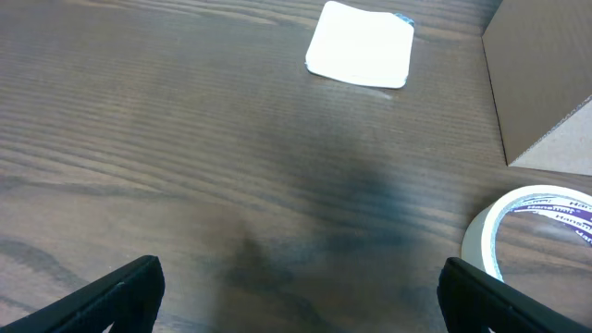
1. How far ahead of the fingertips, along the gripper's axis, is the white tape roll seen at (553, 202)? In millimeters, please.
Approximately 74mm.
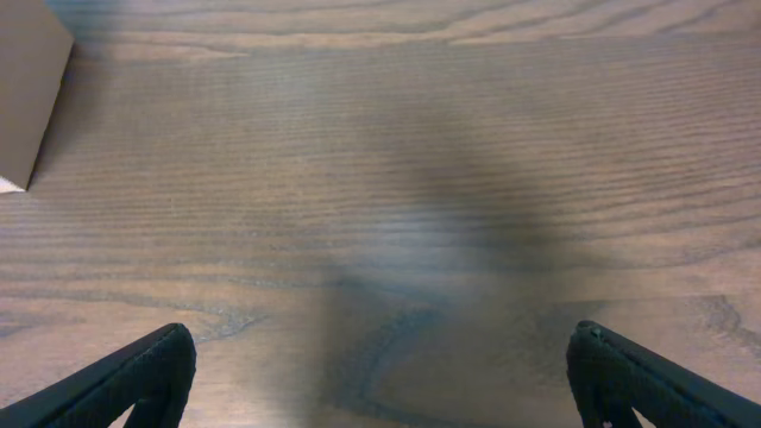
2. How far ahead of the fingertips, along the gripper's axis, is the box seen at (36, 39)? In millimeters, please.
Approximately 191mm.
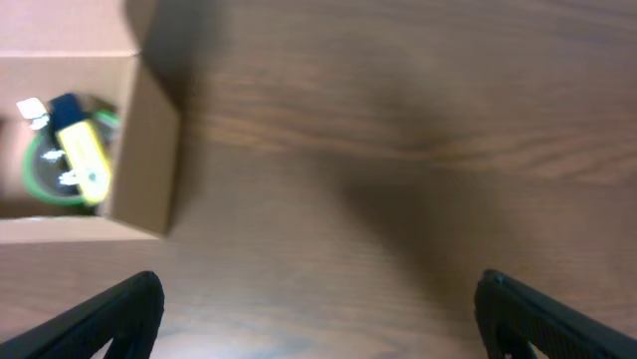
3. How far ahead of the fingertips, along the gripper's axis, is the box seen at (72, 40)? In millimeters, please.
Approximately 205mm.
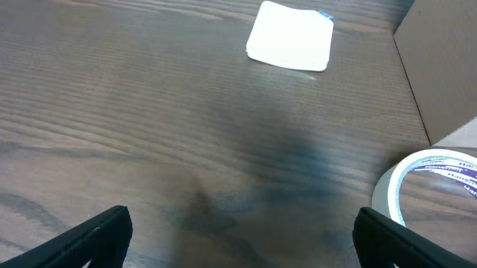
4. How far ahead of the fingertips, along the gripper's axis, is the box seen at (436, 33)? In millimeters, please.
Approximately 138mm.
